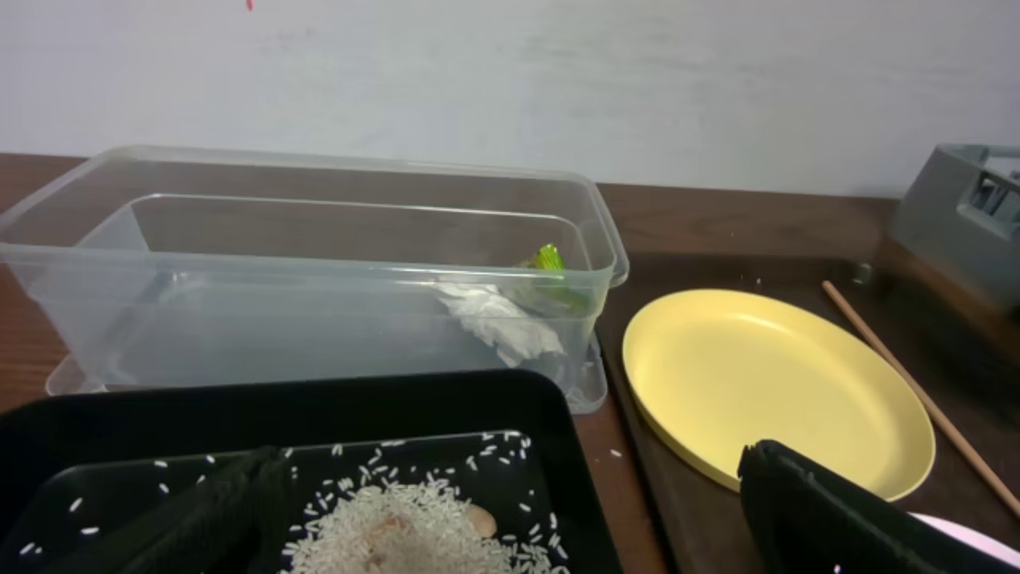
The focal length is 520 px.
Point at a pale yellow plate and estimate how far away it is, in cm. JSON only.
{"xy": [749, 373], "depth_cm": 35.0}
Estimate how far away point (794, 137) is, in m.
0.595
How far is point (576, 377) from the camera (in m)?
0.315
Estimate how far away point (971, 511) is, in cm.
27.9
